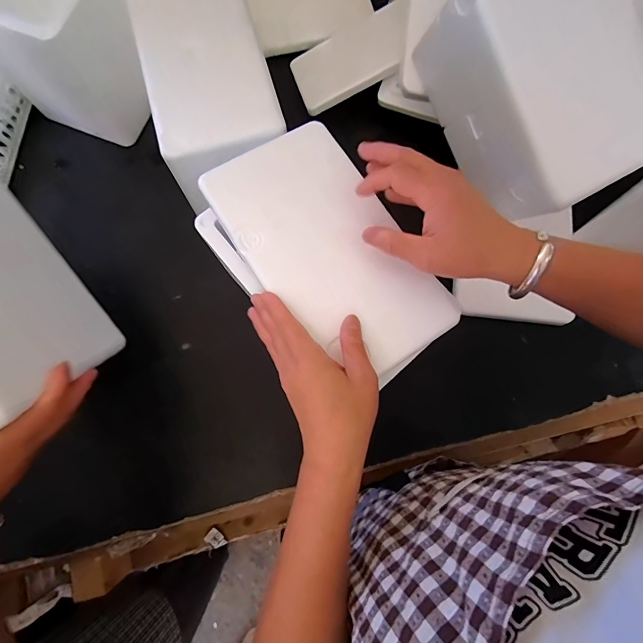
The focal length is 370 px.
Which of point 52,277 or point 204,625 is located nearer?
point 52,277

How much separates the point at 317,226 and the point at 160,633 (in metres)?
0.722

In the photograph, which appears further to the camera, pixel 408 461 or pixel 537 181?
pixel 408 461

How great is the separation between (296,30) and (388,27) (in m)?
0.146

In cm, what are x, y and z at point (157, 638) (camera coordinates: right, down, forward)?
(-27.1, 52.3, 61.1)

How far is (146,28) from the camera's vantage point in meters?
0.427

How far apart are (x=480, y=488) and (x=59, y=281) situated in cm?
44.7

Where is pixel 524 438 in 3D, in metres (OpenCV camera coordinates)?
(0.270, 0.155, 0.492)

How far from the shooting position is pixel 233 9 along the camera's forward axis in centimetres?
44.3

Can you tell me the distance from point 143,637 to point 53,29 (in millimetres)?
843

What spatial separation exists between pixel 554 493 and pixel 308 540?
0.539 ft

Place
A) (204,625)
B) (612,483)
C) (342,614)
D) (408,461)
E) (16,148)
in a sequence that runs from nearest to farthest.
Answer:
(612,483)
(342,614)
(408,461)
(16,148)
(204,625)

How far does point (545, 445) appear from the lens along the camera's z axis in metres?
0.610

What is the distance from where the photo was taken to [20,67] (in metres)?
0.470

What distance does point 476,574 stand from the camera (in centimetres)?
20.7

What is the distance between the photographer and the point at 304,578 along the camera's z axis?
0.258 metres

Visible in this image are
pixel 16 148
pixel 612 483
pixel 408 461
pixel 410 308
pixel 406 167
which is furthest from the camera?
pixel 16 148

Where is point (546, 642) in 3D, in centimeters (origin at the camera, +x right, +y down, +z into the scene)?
(10.5, 14.9, 17.2)

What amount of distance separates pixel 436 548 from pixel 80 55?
627 mm

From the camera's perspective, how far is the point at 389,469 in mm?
495

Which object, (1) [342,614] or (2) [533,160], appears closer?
(1) [342,614]

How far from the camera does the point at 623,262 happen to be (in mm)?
286

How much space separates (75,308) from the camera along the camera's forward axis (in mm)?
399
